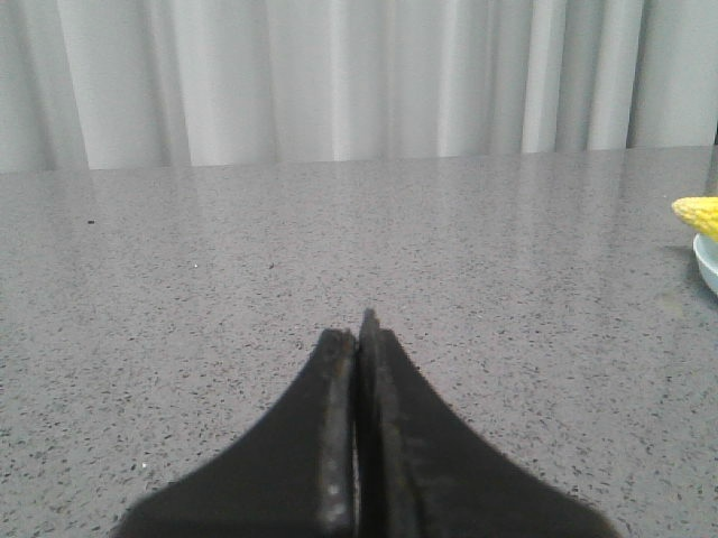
Q: farther from camera: the spot at (415, 141) than the spot at (560, 483)? Reply YES or NO.
A: YES
Q: Camera-to-spot at (30, 475) range?
A: approx. 0.219 m
Q: is the spot at (147, 154) behind the spot at (351, 286) depth-wise
Reply YES or NO.
A: YES
Q: Which of these is closer to the viewer: the spot at (206, 151) or the spot at (631, 476)?
A: the spot at (631, 476)
